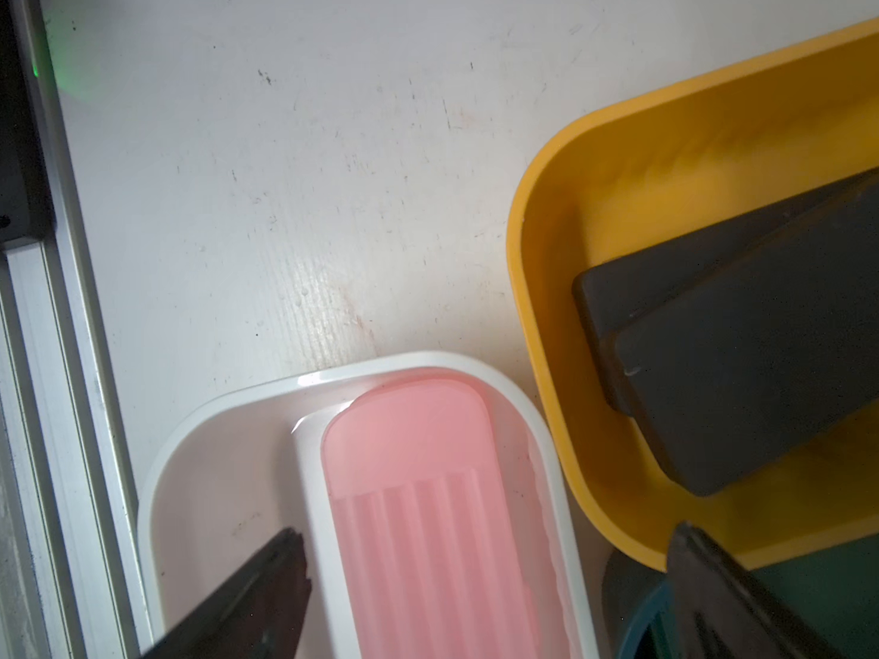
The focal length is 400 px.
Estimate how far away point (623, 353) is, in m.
0.16
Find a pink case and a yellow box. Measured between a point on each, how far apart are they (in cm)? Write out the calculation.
Pink case: pixel (434, 580), depth: about 19.1 cm
Yellow box: pixel (804, 116), depth: about 19.7 cm
Difference across the image: about 27.6 cm
Depth difference = 19.7 - 19.1 = 0.6 cm
Total distance = sqrt(difference across the image^2 + depth difference^2) = sqrt(27.6^2 + 0.6^2) = 27.6 cm
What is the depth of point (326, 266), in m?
0.22
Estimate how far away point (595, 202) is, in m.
0.21
